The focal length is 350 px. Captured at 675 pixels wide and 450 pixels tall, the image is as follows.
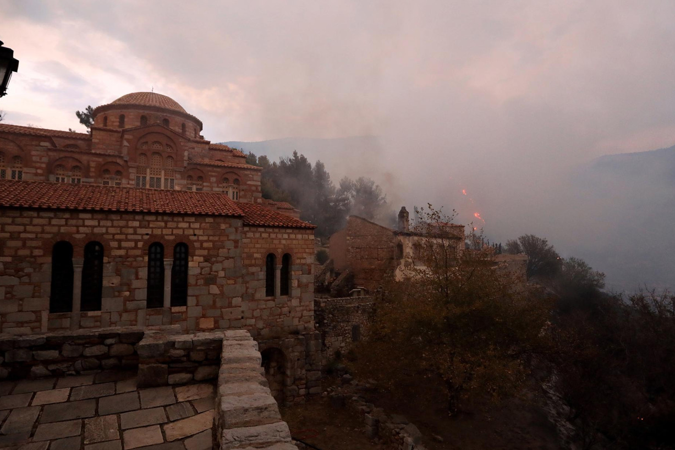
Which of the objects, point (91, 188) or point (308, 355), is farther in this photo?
point (308, 355)

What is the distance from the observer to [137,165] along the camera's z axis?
2264cm

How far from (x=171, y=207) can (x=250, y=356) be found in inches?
370

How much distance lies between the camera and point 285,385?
15159 millimetres

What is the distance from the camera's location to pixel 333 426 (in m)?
14.0

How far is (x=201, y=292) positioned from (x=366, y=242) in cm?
1868

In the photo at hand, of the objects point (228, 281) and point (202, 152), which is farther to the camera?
point (202, 152)

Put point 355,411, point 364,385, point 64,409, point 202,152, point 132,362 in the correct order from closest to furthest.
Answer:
point 64,409
point 132,362
point 355,411
point 364,385
point 202,152

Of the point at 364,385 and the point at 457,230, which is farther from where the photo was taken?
the point at 457,230

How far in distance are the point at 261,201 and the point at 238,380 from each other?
2386 centimetres

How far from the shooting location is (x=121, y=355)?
18.2 feet

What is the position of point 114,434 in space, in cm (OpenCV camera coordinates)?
(-247, 233, 393)

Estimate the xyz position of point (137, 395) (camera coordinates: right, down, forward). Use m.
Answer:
(-2.70, 2.31, 4.78)

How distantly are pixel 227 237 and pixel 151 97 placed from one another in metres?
20.1

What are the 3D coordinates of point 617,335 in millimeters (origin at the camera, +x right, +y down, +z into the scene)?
(16926, 6679, 21322)

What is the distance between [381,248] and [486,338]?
49.4ft

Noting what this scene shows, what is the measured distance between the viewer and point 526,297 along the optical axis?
51.0ft

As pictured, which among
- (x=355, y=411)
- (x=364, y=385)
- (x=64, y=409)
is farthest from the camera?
(x=364, y=385)

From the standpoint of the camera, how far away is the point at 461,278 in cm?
1451

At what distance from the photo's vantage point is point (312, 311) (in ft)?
51.9

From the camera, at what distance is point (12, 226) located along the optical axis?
10517mm

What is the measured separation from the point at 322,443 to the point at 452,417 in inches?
218

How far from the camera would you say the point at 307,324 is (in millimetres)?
15741
